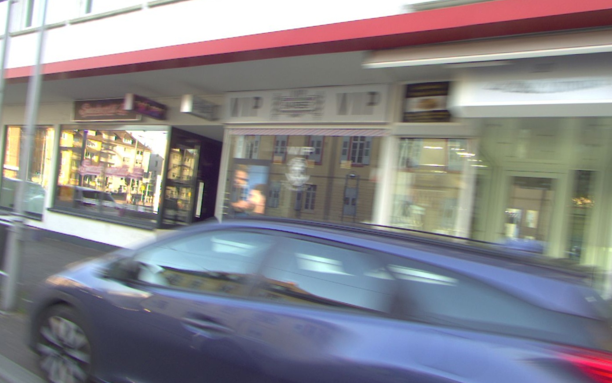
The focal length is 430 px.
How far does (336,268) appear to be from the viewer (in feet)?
10.4

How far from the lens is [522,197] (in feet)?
31.4

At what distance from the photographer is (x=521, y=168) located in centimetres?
759

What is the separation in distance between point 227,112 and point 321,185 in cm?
618

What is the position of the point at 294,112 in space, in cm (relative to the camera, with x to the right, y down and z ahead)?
(-18, -124, 722)

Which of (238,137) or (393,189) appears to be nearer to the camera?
(393,189)

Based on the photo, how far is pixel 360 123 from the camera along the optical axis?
662 centimetres

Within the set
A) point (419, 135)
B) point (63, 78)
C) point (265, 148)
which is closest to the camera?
point (419, 135)

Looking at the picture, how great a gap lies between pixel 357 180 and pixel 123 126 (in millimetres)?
8072

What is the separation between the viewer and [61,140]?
36.4ft

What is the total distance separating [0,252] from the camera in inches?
216

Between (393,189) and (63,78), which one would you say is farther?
(63,78)

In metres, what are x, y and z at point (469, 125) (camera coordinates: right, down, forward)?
(1.92, -0.74, 5.18)

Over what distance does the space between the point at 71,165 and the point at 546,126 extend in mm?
10191

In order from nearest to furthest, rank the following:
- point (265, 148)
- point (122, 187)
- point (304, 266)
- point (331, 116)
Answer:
point (304, 266)
point (331, 116)
point (265, 148)
point (122, 187)

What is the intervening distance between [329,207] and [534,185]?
6239 mm

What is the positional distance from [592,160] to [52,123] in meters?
11.8

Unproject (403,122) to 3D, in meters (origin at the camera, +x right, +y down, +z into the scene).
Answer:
(1.37, -0.92, 6.15)

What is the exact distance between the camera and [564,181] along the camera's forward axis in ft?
23.8

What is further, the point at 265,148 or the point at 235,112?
the point at 265,148

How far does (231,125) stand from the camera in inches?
315

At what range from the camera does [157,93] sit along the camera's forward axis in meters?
8.77

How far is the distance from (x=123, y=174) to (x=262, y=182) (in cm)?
389
